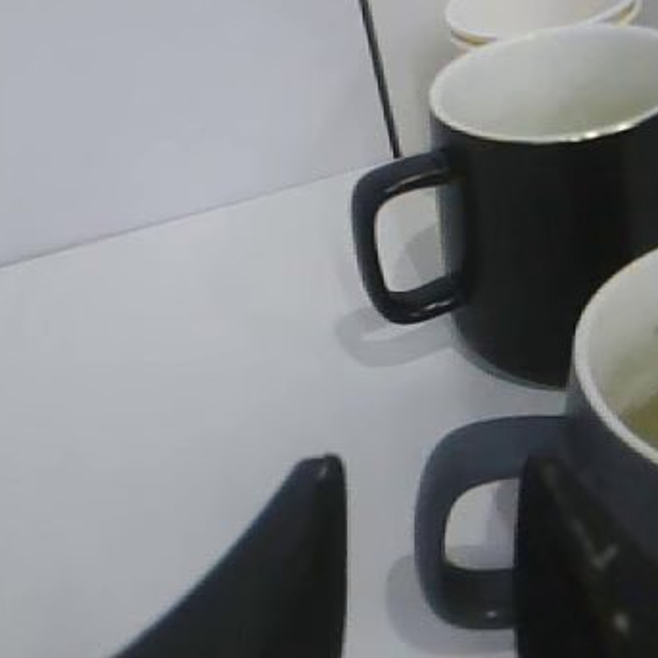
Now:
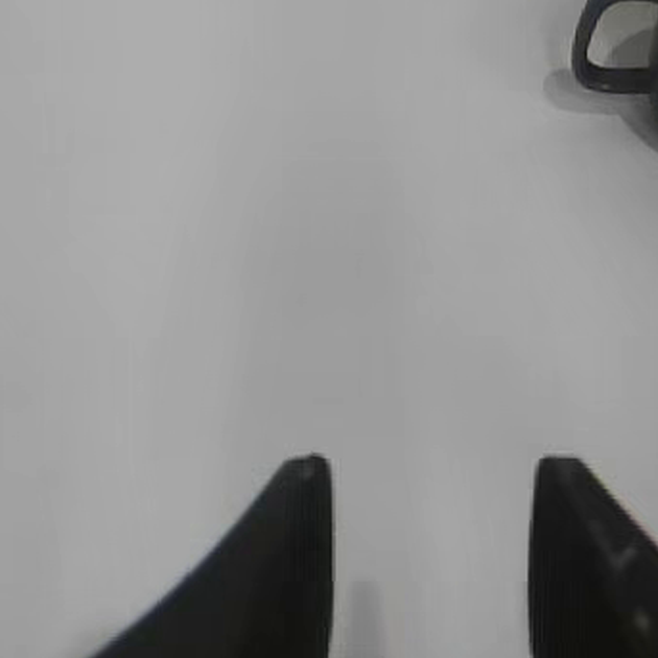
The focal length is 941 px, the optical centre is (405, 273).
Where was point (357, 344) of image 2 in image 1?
out of view
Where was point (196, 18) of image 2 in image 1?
out of view
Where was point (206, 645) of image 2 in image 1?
on the gripper
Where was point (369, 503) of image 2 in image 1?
out of view
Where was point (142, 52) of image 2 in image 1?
out of view
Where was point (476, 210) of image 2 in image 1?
out of view
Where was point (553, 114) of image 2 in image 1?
out of view
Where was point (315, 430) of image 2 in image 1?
out of view
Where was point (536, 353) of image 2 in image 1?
out of view
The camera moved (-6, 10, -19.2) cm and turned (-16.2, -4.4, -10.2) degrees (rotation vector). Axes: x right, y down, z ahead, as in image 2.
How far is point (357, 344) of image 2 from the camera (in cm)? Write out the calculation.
Match in image 1: out of view, so can't triangulate
Depth ~ 35.6 cm
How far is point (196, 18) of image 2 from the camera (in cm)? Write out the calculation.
Match in image 1: out of view, so can't triangulate
Depth ~ 51.4 cm
